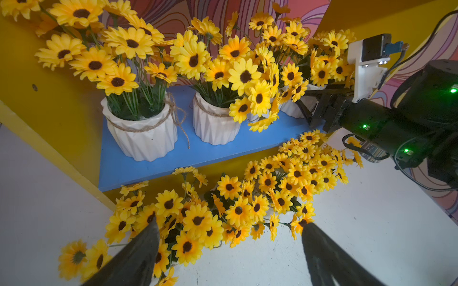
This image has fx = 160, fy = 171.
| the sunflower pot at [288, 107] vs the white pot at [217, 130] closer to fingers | white pot |
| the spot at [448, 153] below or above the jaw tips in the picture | above |
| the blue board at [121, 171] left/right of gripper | left |
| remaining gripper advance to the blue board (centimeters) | 13 |
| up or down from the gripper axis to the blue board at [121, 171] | down |
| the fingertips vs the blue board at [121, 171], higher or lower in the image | lower |
